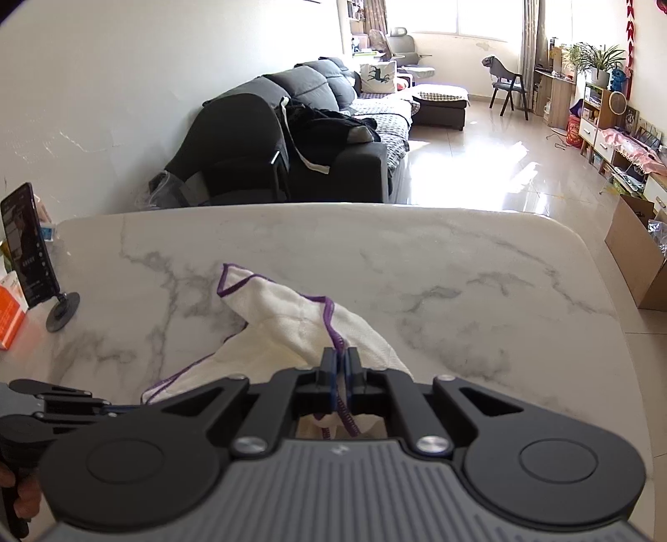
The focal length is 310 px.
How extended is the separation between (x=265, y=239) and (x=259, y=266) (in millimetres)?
53

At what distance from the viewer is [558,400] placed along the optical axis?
196 millimetres

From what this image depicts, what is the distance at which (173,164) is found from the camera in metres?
1.009

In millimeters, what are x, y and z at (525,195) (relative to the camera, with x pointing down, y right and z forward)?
(-578, 1261, 1835)

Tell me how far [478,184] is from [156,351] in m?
2.158

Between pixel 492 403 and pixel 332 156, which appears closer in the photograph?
pixel 492 403

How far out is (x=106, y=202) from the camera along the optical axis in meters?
0.799

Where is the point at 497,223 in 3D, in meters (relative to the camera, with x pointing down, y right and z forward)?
(-0.072, 0.202, 0.369)

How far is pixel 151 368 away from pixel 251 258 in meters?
0.178

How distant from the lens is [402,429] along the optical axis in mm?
64

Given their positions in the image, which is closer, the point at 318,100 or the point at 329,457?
the point at 329,457

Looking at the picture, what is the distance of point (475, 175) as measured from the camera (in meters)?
2.069

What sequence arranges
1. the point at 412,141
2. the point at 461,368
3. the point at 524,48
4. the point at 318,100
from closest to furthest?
the point at 461,368 → the point at 318,100 → the point at 412,141 → the point at 524,48

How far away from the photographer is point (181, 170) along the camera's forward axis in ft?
3.402

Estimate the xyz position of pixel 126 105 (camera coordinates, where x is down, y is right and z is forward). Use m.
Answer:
(-0.621, -0.778, 0.776)

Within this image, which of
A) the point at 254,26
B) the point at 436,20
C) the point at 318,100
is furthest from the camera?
the point at 436,20

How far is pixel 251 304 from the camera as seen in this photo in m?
0.205

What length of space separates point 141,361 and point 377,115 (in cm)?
219.5

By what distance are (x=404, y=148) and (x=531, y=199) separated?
0.949m

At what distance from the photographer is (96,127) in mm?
681

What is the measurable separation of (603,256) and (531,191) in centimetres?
75.1

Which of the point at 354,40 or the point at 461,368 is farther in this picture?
the point at 354,40

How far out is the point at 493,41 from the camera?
310.6 cm
